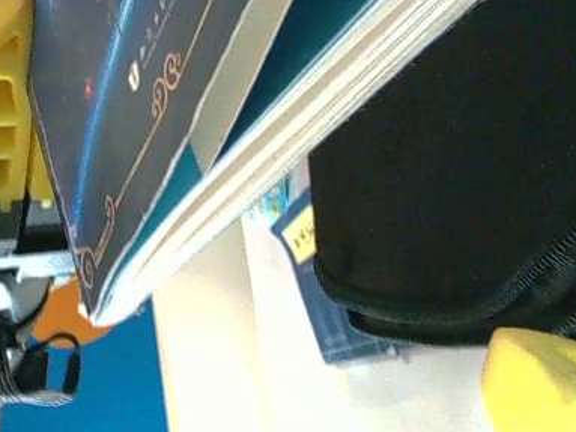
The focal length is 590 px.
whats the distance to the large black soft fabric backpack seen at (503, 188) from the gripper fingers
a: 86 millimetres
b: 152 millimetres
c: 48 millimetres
b
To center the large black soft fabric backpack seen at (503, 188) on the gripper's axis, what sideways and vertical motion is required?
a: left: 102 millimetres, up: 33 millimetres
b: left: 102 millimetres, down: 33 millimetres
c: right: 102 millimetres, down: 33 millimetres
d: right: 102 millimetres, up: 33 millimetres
c
